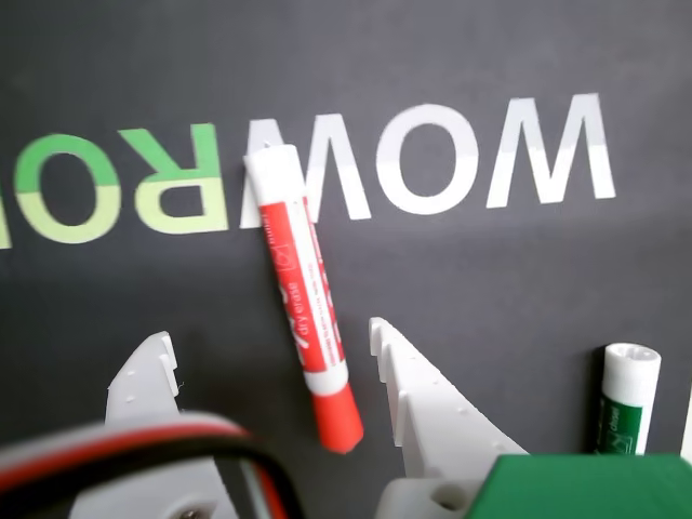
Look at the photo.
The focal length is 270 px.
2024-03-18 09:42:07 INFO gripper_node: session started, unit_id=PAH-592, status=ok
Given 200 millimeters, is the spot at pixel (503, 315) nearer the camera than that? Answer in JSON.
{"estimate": true}
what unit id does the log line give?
it's PAH-592
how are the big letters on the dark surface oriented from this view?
they look upside down from this camera's view.
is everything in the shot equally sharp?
no, the cables close to the camera at the bottom look blurrier than the letters on the surface.
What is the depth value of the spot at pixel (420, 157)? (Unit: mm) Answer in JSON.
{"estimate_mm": 109}
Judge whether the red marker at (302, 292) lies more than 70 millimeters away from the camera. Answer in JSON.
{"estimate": true}
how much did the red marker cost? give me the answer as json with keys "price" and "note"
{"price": null, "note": "can't tell the price from the photo"}
